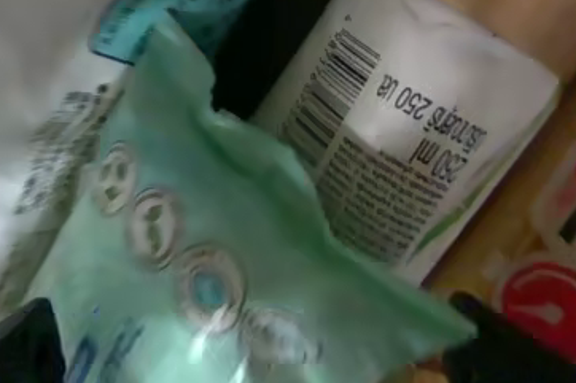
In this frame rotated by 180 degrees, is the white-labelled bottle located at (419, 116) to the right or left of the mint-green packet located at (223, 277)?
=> left
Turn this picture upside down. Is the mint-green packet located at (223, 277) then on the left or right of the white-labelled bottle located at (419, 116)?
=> right
